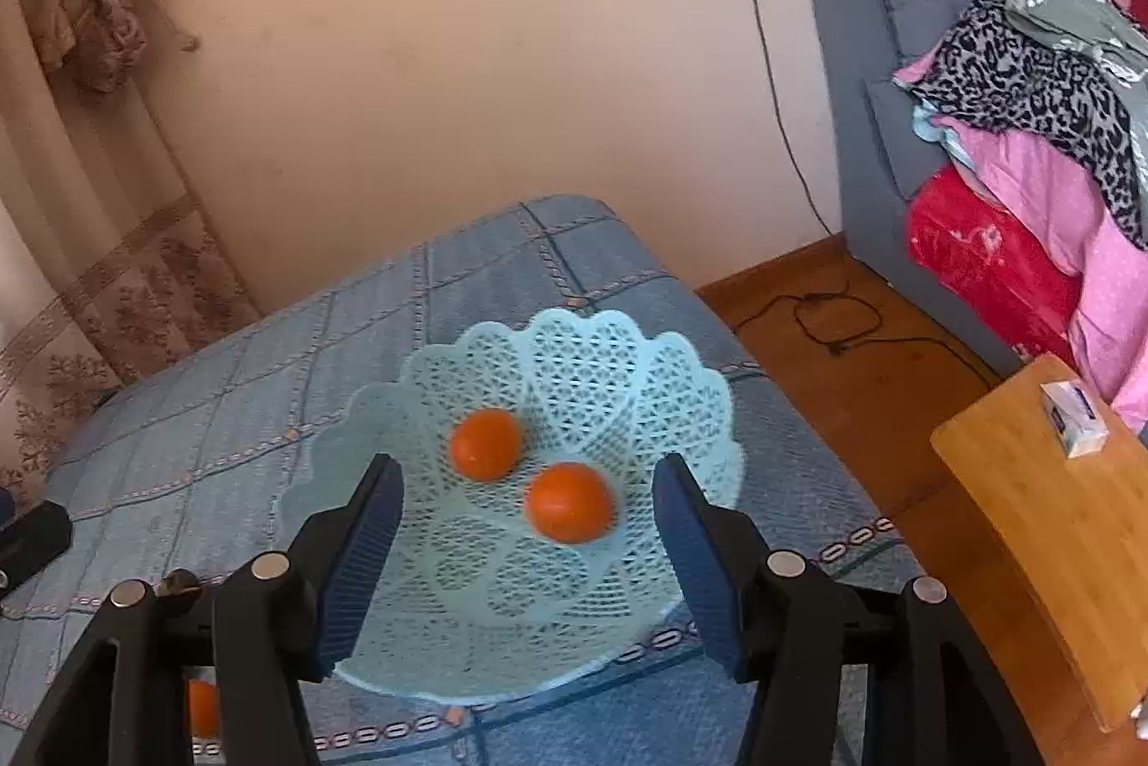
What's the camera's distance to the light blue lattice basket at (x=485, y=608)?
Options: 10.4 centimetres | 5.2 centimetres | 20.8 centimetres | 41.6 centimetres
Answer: 20.8 centimetres
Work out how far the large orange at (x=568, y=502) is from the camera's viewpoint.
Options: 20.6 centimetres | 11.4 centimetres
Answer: 20.6 centimetres
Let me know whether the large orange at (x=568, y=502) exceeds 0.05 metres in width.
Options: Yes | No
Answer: No
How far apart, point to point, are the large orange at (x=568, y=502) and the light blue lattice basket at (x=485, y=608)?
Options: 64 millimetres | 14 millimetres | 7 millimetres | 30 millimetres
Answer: 64 millimetres
